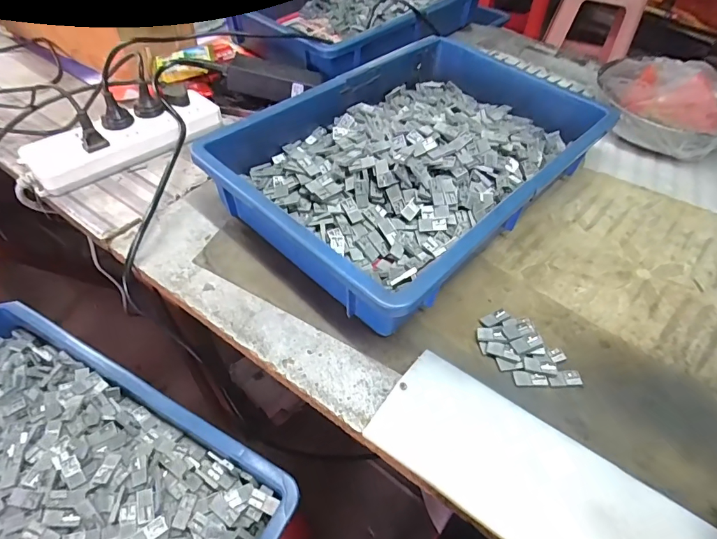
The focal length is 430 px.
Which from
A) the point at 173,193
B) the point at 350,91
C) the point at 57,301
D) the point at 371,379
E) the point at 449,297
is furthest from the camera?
the point at 57,301

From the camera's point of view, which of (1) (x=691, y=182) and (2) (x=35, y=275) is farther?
(2) (x=35, y=275)

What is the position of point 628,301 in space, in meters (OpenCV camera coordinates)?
(0.274, 0.033, 0.435)

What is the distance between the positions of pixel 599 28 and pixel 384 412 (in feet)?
8.09

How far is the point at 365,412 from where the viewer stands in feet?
1.16

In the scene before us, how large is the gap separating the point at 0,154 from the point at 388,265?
1.700 ft

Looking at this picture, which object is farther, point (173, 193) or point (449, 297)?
point (173, 193)

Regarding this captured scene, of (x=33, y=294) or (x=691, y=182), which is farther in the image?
(x=33, y=294)

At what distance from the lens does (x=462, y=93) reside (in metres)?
0.67

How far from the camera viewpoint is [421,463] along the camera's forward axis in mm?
329

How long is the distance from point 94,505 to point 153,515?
0.172ft

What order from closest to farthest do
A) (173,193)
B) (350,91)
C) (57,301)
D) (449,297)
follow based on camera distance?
(449,297), (173,193), (350,91), (57,301)

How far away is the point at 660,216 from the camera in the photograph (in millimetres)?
523

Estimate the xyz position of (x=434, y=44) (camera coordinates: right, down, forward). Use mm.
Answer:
(114, -340, 647)

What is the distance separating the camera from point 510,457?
0.33 metres

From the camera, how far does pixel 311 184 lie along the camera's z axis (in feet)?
1.49

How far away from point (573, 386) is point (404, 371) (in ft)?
0.48

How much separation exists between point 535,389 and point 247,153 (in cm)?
39.1

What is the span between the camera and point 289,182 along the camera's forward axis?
1.548 feet

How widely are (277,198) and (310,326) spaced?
14.5 cm

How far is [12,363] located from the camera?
49.6 centimetres

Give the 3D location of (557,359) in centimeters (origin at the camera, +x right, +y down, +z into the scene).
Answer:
(18.1, 8.2, 39.0)

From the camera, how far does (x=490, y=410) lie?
35.3cm
